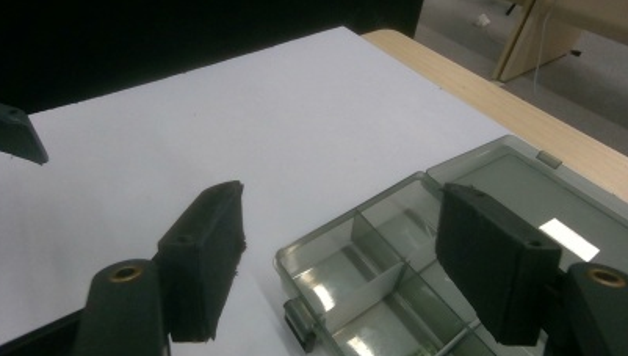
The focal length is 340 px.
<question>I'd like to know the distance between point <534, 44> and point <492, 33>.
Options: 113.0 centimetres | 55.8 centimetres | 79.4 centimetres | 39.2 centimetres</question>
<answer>55.8 centimetres</answer>
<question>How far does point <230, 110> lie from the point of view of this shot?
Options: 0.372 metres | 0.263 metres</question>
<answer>0.372 metres</answer>
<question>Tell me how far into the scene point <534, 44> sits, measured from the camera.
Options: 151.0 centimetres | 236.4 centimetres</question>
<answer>151.0 centimetres</answer>
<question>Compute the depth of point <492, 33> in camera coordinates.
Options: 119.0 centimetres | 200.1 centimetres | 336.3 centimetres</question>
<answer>200.1 centimetres</answer>
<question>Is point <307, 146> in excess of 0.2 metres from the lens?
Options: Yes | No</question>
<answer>Yes</answer>
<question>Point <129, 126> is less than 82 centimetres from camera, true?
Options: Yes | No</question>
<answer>Yes</answer>
